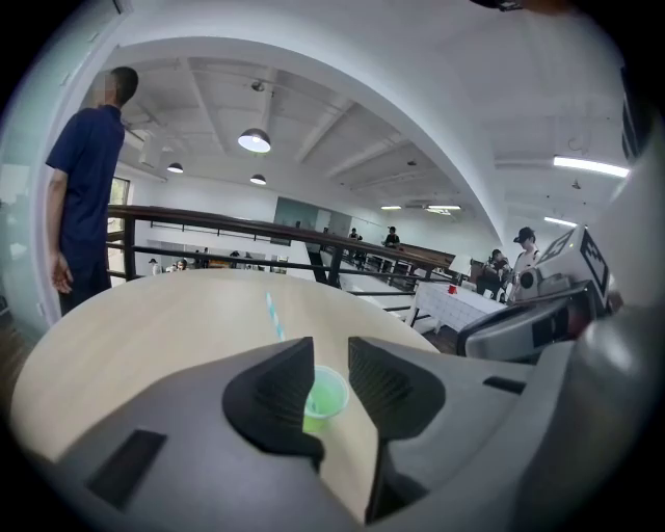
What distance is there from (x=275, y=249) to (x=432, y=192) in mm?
6756

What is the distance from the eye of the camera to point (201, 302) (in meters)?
0.368

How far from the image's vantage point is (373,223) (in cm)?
762.4

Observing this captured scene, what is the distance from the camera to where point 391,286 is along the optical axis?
4.004m

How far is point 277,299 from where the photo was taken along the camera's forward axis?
514 millimetres

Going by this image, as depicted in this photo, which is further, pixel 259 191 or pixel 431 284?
pixel 259 191

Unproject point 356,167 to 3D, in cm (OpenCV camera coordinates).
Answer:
(86.5, -339.1, 497.7)

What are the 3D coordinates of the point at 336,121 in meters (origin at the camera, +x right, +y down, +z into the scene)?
(0.089, -3.339, 2.903)

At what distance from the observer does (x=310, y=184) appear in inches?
239.68

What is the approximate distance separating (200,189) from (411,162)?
693.0cm

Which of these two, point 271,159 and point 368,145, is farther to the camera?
point 271,159

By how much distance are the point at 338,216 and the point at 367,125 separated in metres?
4.195

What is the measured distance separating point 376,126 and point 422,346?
4208mm

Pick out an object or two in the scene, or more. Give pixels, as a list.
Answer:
- cup [324,400]
- straw [273,315]

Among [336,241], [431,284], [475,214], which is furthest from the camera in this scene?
[475,214]

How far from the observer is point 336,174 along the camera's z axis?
5635 millimetres

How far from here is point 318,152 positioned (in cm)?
460.0

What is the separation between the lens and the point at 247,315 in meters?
0.386
